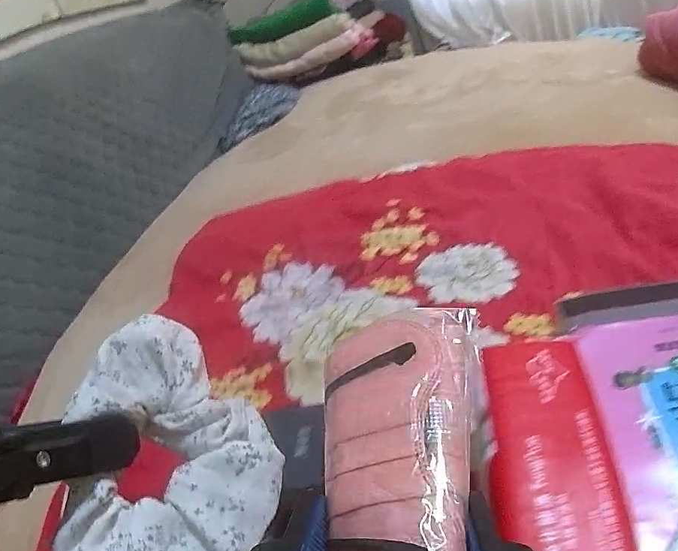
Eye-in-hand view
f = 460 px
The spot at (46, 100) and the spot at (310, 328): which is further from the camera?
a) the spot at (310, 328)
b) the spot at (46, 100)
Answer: b
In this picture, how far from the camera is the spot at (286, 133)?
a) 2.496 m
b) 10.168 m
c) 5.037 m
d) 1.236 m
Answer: d
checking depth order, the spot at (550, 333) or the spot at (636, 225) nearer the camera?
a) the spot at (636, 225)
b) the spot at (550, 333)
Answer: b
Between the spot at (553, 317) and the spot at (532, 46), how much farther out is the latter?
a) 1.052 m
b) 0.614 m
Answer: a
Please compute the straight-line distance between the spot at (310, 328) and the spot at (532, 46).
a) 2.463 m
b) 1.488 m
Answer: b
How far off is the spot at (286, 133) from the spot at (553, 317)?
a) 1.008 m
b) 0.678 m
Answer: a
